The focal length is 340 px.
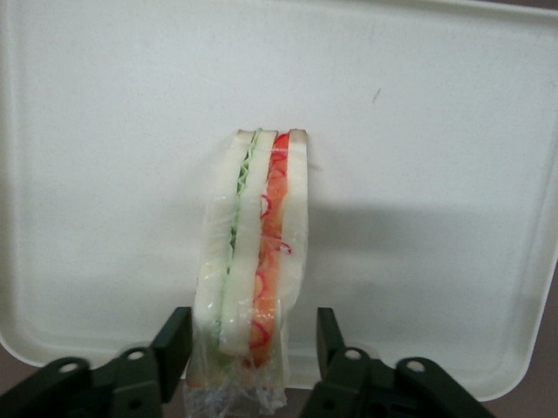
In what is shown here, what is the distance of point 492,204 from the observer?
231 mm

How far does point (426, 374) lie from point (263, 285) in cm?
7.4

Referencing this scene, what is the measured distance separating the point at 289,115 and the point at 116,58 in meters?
0.113

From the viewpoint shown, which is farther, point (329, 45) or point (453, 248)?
point (453, 248)

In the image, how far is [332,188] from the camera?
0.227 meters

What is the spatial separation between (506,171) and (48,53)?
305mm

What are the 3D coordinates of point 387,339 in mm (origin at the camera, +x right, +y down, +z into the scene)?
(78, 93, 249)

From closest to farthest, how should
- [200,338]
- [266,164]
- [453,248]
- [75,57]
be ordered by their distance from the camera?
[200,338], [266,164], [75,57], [453,248]

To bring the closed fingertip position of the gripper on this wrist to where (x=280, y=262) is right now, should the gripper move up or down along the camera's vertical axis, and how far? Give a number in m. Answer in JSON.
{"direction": "up", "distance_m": 0.030}

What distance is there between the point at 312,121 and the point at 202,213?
9.5 centimetres

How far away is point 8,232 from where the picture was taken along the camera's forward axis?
228 millimetres

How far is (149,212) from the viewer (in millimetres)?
228

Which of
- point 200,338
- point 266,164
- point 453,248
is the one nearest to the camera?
point 200,338

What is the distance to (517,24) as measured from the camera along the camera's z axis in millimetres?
209

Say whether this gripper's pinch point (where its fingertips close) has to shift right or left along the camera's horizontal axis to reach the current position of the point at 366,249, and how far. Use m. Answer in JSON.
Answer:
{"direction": "right", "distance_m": 0.071}

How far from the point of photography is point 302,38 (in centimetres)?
20.9

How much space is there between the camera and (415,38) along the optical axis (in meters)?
0.210

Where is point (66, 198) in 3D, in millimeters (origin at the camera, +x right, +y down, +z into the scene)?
(-144, -10, 225)

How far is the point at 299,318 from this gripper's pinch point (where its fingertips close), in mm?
88

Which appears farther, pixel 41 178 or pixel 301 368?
pixel 301 368

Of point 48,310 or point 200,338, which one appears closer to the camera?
point 200,338

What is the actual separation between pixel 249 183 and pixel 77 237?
13.7 cm

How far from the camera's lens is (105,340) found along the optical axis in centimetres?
24.4

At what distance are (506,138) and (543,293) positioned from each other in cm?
11.4

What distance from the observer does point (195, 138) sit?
21.9cm

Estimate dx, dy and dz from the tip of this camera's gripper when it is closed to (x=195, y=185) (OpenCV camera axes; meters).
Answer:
(-0.045, -0.071, 0.062)

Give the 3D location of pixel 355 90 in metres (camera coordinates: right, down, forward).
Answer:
(0.047, -0.079, 0.215)
